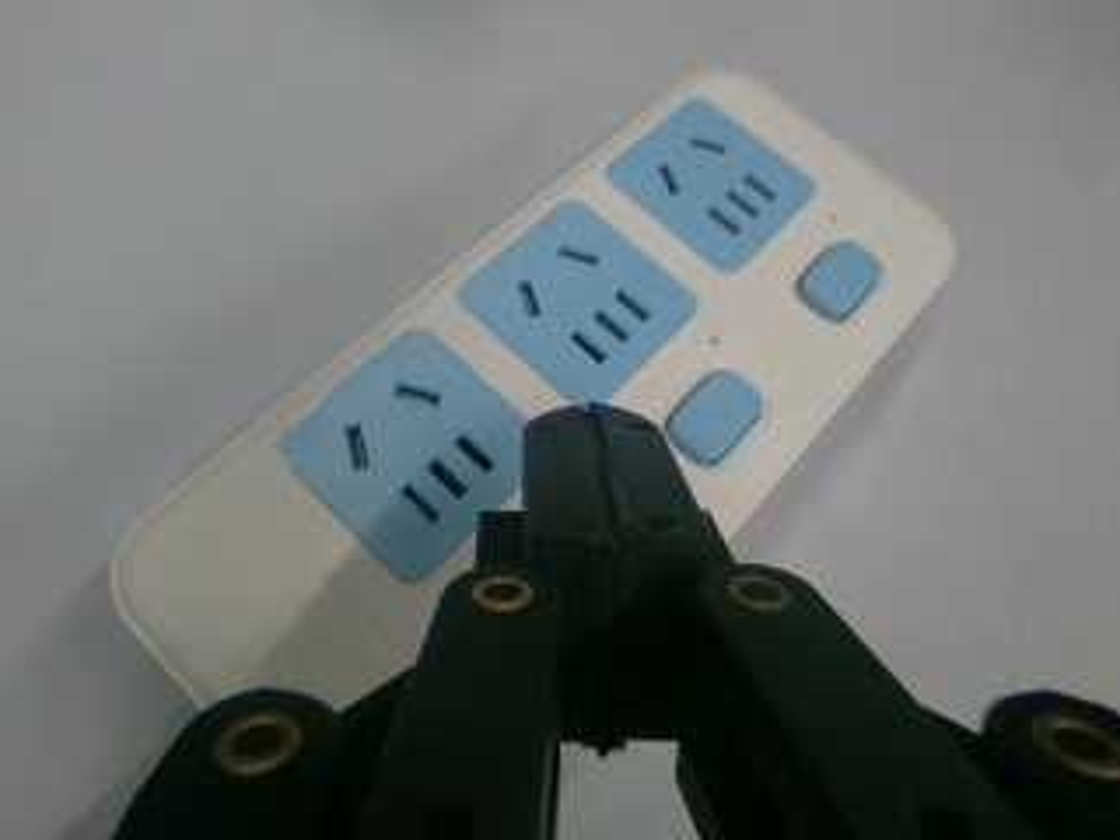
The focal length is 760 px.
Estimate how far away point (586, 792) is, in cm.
13.9
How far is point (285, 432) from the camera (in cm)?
12.8
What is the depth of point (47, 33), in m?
0.19
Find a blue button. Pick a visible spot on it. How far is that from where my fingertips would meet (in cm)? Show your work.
Where the fingertips would meet: pixel (579, 470), depth ≈ 11.4 cm
Blue button: pixel (712, 414), depth ≈ 13.7 cm
Ahead = object depth - fingertip depth = 13.7 - 11.4 = 2.3 cm
Right of the fingertips ≈ 2.6 cm
Down from the fingertips ≈ -0.9 cm
Straight-line distance = sqrt(ahead^2 + right^2 + down^2) = sqrt(2.3^2 + 2.6^2 + (-0.9)^2) = 3.6 cm
